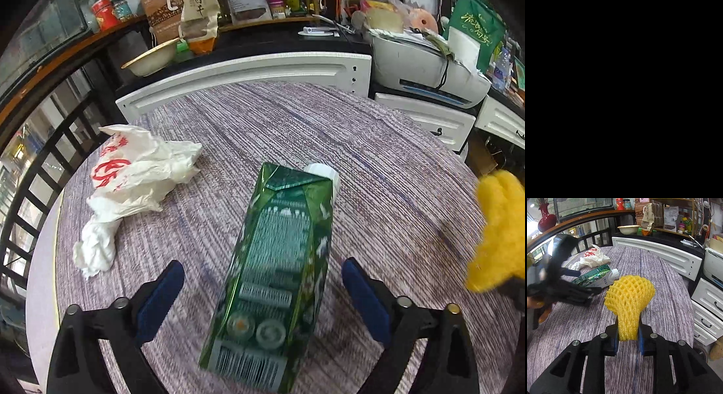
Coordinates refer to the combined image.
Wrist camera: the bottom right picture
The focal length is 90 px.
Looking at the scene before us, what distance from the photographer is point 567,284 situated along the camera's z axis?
14.2cm

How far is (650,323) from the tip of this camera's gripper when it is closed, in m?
0.055

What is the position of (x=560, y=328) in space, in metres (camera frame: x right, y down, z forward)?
(-0.155, 0.078, 0.172)

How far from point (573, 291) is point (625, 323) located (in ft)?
0.352

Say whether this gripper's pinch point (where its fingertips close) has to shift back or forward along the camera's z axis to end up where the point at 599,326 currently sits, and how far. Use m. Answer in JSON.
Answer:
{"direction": "forward", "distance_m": 0.042}

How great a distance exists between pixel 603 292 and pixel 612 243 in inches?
54.82

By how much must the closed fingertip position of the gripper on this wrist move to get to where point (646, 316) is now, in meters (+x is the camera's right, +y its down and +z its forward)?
(0.035, 0.004, 0.047)

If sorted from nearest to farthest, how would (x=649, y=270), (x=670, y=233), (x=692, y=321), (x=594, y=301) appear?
(x=692, y=321) < (x=594, y=301) < (x=649, y=270) < (x=670, y=233)

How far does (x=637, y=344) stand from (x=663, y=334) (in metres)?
0.050

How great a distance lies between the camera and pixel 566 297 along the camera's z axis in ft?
0.436

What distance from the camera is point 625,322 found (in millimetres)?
91

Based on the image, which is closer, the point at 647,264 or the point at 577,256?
the point at 647,264

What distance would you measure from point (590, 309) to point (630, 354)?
132mm

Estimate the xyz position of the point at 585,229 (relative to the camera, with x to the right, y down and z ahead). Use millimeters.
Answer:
(-599, -975, 1026)

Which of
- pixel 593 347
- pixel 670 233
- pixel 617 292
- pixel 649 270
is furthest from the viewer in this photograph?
pixel 670 233

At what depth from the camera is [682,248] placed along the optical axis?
389 mm

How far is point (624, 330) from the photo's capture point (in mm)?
87

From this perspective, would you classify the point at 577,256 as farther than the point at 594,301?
Yes

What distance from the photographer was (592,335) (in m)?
0.160

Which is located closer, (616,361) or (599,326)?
(616,361)

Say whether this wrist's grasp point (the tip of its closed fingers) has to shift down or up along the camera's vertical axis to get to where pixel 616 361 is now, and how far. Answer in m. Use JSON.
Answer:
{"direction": "down", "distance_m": 0.071}

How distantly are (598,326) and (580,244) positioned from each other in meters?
1.381

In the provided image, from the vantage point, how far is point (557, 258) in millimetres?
98

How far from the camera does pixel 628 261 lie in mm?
338

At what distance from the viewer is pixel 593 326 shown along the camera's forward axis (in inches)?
6.80

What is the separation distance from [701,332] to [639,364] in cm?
74.6

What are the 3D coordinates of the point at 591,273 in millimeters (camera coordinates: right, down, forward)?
(-85, -56, 216)
